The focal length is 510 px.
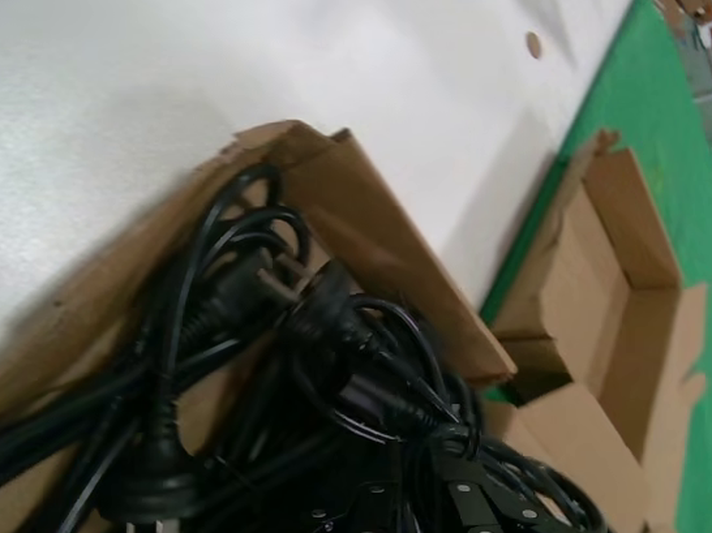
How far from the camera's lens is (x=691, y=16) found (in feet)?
5.320

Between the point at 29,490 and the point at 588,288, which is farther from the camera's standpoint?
the point at 588,288

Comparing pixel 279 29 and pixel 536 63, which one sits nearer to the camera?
pixel 279 29

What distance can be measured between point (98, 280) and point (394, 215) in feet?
0.433

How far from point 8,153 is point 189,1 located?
0.372 feet

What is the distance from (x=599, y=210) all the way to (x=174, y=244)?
1.444ft

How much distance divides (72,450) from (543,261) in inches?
12.01

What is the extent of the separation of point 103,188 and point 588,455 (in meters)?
0.325

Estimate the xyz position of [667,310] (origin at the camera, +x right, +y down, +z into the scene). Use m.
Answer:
(0.320, 0.046, 0.507)

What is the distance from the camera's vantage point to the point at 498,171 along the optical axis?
1.369 ft

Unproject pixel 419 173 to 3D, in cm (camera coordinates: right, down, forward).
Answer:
(4.4, -6.3, 35.0)

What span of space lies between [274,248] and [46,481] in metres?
0.128

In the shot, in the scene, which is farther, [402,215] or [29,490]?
[402,215]

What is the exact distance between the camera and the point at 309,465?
229 mm

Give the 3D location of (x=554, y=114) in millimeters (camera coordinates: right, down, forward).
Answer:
(198, -151, 498)

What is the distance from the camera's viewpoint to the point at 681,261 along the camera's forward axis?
685 millimetres

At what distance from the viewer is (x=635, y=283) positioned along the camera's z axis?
0.544 metres

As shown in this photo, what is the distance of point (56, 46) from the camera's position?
8.15 inches

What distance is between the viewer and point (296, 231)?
0.827 feet

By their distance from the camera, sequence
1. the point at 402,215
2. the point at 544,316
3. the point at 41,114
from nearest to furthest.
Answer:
the point at 41,114 < the point at 402,215 < the point at 544,316

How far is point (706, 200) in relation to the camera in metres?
0.806

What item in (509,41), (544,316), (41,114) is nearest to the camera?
(41,114)

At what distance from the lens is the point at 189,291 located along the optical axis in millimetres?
197
